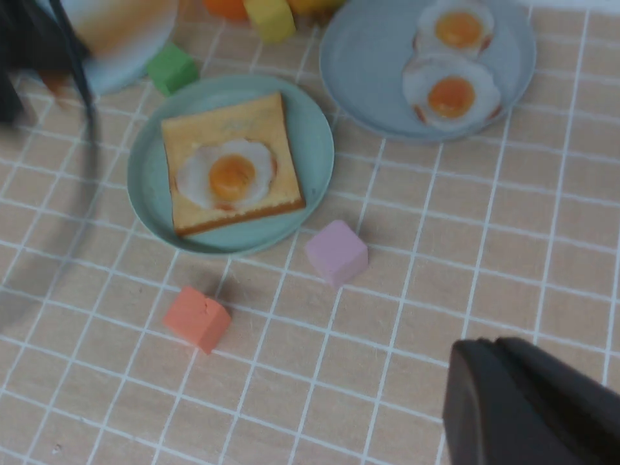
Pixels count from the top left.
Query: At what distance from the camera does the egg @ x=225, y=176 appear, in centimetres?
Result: 49.8 cm
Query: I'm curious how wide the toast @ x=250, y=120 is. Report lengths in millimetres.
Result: 109 mm
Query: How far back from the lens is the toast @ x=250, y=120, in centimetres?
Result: 52.9 cm
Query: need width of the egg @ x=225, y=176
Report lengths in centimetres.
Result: 8.7 cm
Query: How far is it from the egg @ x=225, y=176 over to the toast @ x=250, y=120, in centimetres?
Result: 6.6 cm
